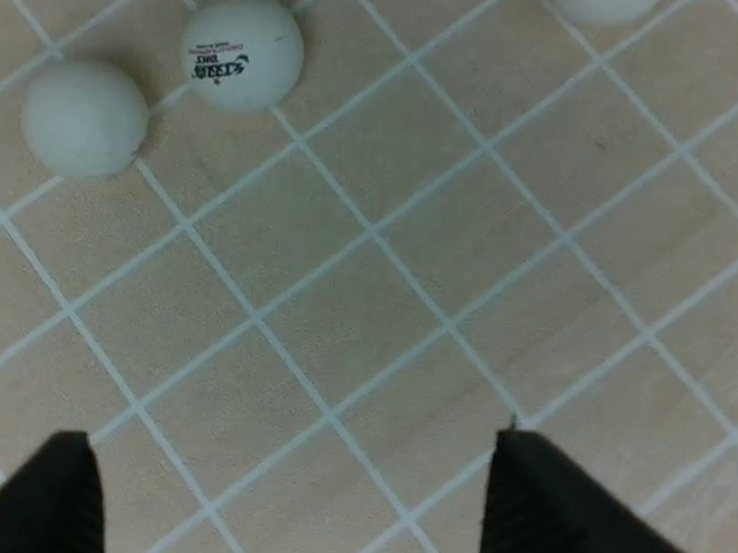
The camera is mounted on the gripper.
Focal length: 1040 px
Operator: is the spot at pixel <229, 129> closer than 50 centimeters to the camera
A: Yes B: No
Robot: A
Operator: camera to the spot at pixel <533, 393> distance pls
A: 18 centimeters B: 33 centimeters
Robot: B
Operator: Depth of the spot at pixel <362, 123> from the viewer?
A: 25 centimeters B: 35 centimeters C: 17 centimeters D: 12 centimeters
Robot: B
